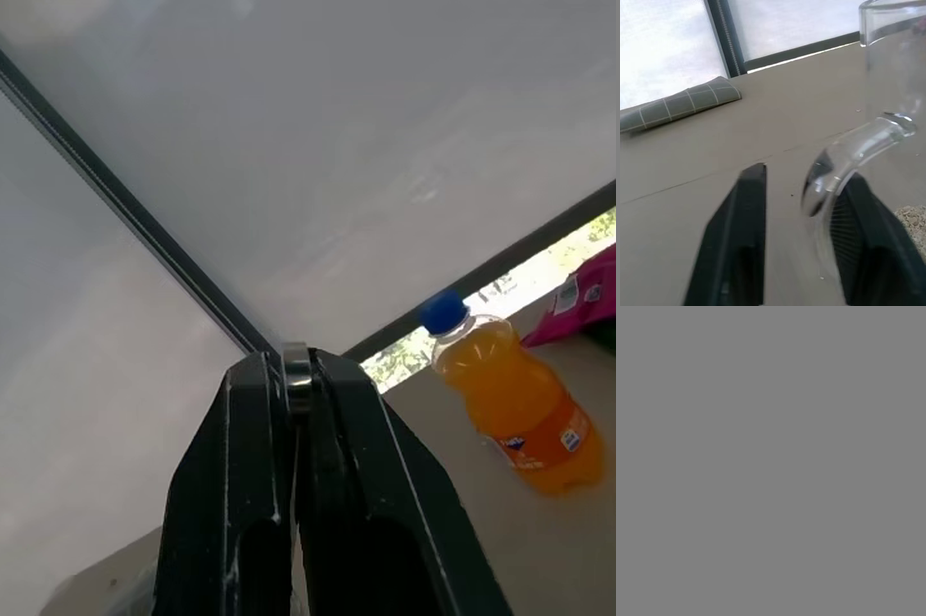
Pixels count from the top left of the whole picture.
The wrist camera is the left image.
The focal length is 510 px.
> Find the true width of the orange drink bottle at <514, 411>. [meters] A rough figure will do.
about 0.06 meters
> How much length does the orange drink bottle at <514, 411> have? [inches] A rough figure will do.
about 6 inches
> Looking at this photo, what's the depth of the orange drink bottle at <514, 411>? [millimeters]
about 312 millimeters
